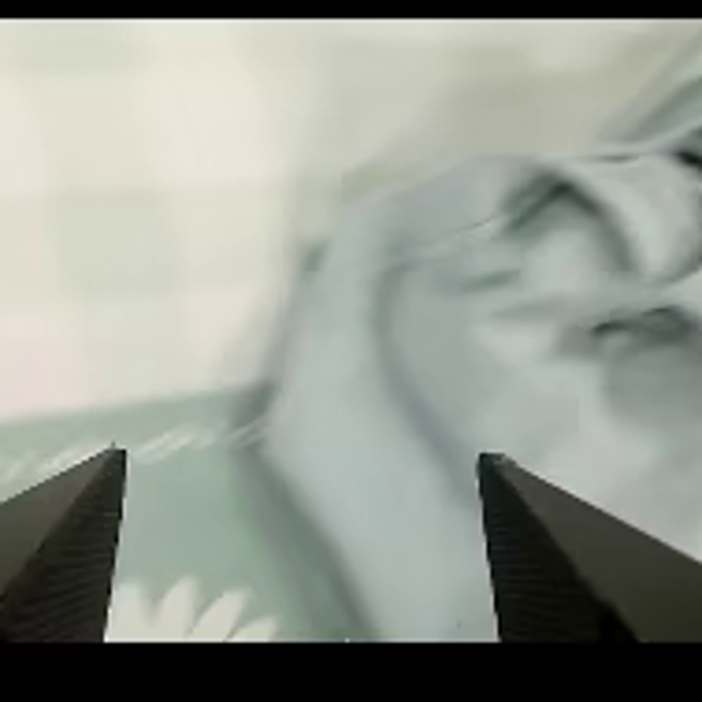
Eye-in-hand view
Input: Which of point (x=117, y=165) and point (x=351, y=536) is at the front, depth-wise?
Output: Point (x=117, y=165).
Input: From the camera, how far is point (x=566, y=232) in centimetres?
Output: 37.4 cm.
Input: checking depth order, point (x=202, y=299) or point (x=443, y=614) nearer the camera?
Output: Point (x=202, y=299).
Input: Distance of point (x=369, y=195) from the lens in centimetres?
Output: 33.8 cm.
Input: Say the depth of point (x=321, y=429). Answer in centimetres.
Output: 34.9 cm.
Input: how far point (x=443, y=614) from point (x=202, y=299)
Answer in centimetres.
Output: 17.7 cm.
